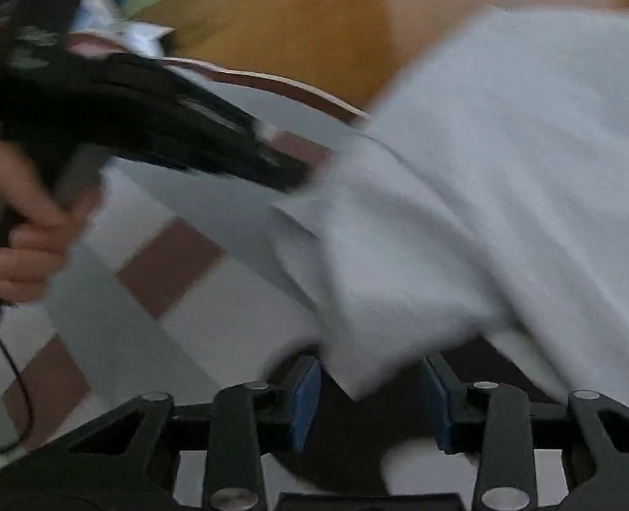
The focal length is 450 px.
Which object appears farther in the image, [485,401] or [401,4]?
[401,4]

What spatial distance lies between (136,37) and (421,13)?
14.89 inches

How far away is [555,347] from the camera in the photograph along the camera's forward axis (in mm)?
214

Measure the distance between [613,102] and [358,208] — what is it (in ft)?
0.815

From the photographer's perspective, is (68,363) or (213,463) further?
(68,363)

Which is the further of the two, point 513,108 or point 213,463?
point 513,108

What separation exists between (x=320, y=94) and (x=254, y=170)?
24.4 centimetres

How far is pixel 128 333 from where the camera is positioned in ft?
0.907

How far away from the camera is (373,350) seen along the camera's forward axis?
23.2 cm

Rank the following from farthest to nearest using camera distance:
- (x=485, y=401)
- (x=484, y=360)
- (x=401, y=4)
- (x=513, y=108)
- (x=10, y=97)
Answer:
(x=401, y=4), (x=513, y=108), (x=484, y=360), (x=10, y=97), (x=485, y=401)

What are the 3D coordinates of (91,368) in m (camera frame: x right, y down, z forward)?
(-0.145, 0.071, 0.265)

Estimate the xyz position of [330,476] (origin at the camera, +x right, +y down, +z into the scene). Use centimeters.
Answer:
(0.6, 10.8, 20.7)

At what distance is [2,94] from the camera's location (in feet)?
0.503

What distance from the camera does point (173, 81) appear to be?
0.179 metres

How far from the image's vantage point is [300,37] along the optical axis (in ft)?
1.723

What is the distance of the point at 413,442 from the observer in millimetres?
207

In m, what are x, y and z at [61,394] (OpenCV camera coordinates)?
(-0.169, 0.090, 0.260)

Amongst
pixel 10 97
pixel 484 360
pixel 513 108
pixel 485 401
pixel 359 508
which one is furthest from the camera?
pixel 513 108

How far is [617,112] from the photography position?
30.8 cm

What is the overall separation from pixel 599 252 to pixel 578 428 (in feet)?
0.695

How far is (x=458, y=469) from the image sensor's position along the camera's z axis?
193mm

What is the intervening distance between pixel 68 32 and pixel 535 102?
33.4cm

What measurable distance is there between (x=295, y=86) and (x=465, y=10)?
0.265 meters
